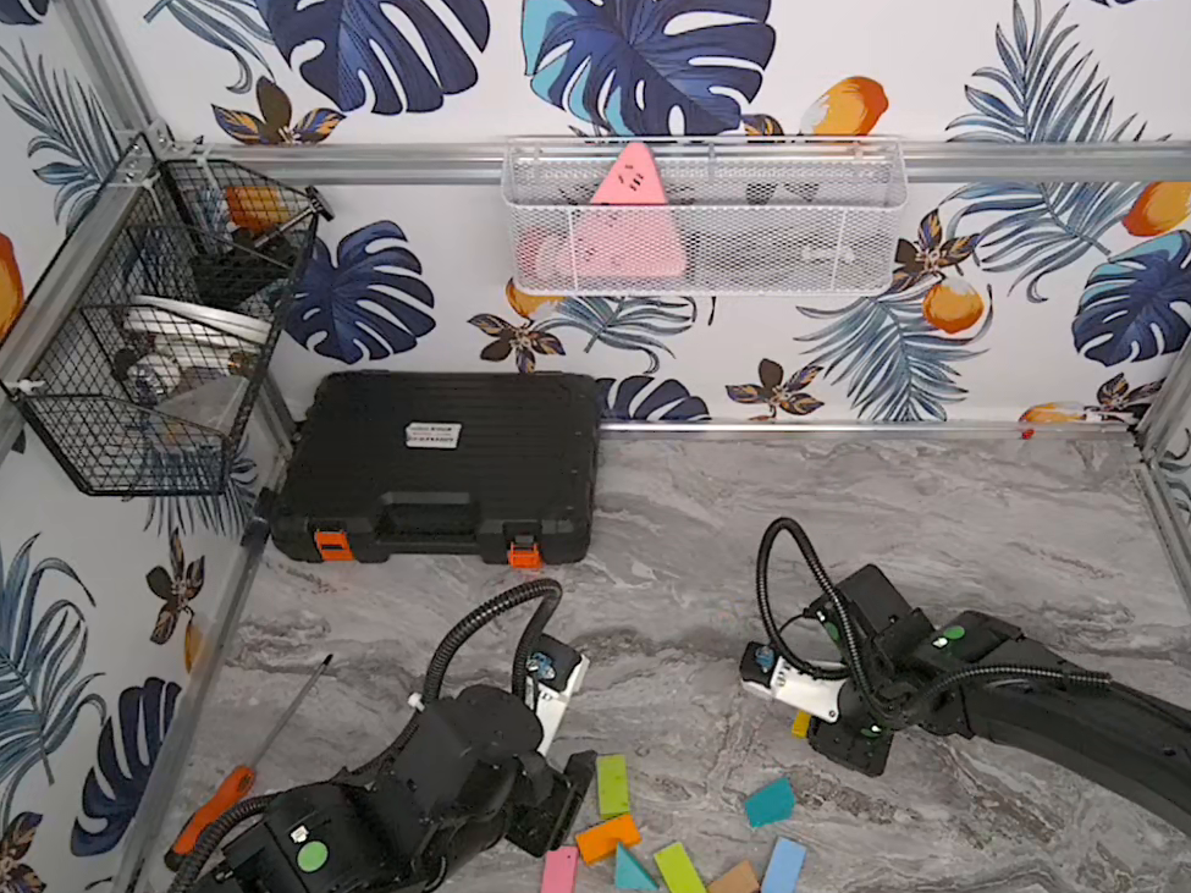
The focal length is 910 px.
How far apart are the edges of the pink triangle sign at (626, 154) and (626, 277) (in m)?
0.119
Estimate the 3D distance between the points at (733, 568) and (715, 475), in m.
0.152
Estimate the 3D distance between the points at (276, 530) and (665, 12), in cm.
69.2
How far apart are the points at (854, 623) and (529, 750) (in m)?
0.295
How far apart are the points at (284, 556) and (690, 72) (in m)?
0.706
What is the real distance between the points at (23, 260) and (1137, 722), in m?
0.917
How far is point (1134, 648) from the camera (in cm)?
103.1
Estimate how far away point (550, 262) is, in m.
0.926
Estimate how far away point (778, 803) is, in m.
0.914
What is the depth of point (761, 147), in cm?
94.9
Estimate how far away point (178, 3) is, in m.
0.845
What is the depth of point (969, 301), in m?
1.124
